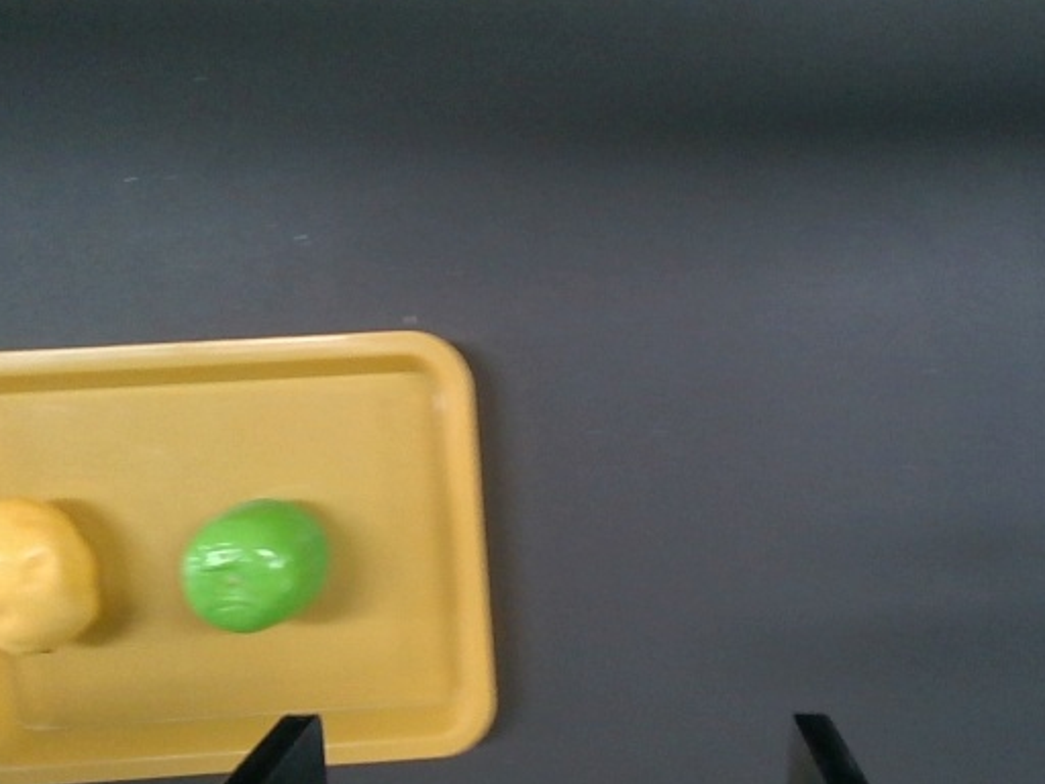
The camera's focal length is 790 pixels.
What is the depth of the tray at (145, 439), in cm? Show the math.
Physical size ~ 26.1 cm
Edge pixels: (197, 344), (219, 770)
Apparent size = sqrt((219 - 197)**2 + (770 - 344)**2) = 427 px
Depth = focal length * physical size / apparent size = 790 * 26.1 / 427 = 48.3 cm
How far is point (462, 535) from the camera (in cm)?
47.5
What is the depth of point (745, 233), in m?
0.494
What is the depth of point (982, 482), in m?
0.525
